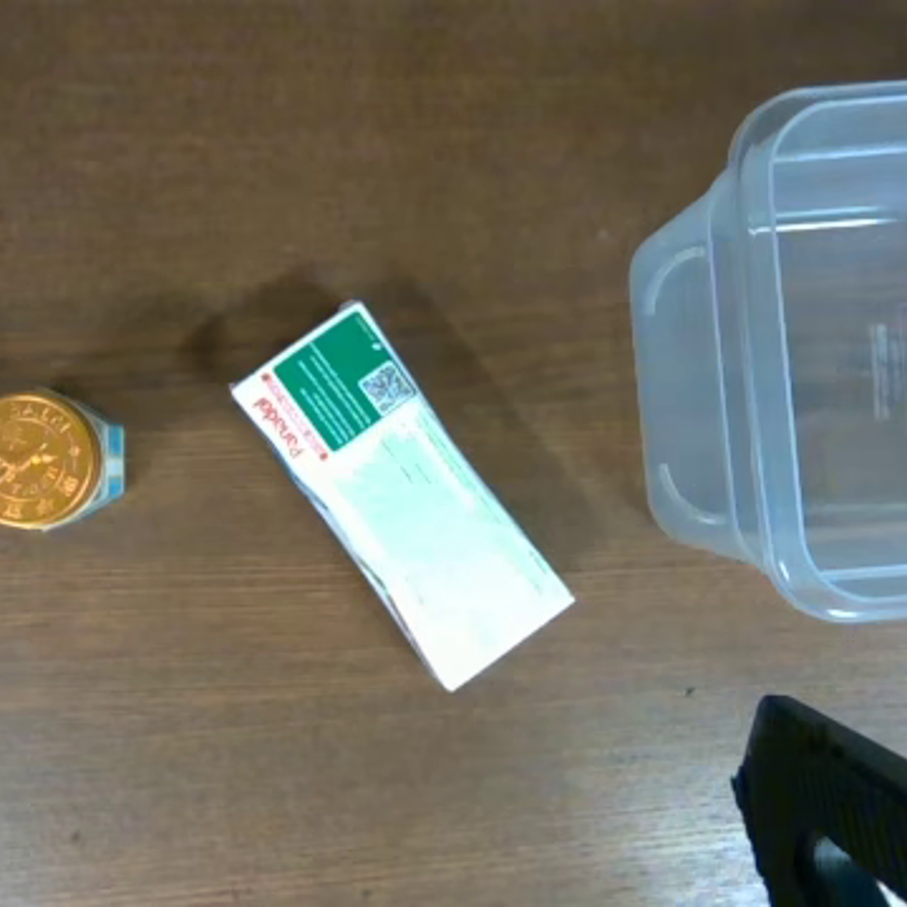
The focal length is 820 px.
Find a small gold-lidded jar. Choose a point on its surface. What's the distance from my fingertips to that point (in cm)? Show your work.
Where the fingertips would meet: pixel (348, 745), depth ≈ 9.5 cm
Small gold-lidded jar: pixel (41, 449), depth ≈ 23.3 cm
Ahead = object depth - fingertip depth = 23.3 - 9.5 = 13.8 cm
Right of the fingertips ≈ -8.9 cm
Down from the fingertips ≈ -3.5 cm
Distance = √(ahead² + right² + down²) = √(13.8² + (-8.9)² + (-3.5)²) = 16.8 cm
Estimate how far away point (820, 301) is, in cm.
30.4
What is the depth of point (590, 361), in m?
0.30
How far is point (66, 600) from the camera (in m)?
0.28
